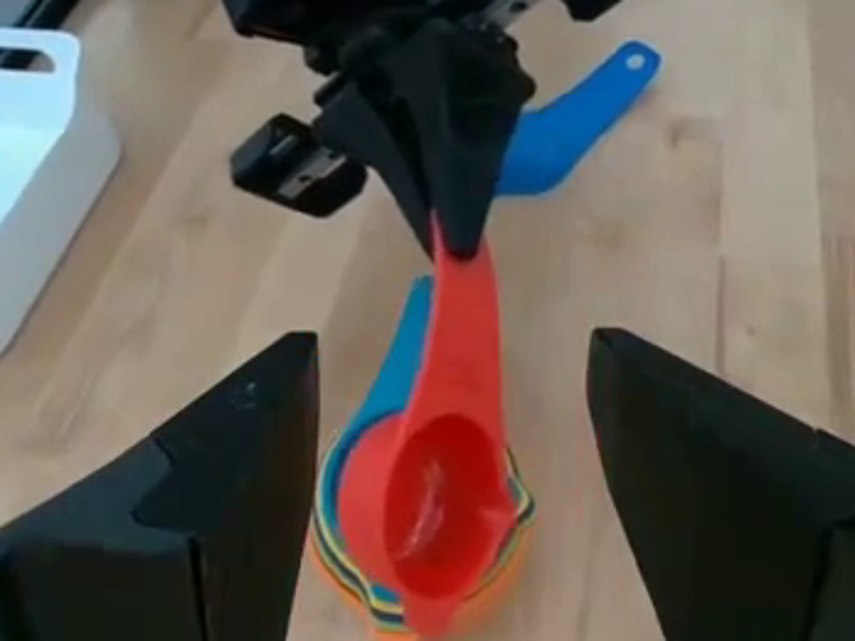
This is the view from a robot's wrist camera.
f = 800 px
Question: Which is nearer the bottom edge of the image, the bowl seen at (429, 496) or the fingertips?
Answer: the bowl seen at (429, 496)

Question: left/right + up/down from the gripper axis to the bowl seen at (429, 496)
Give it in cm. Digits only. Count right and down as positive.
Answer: (0.5, 13.2)

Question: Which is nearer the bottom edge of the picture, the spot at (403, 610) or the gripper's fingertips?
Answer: the spot at (403, 610)

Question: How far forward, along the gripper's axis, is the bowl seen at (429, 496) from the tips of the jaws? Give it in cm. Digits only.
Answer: 13.9

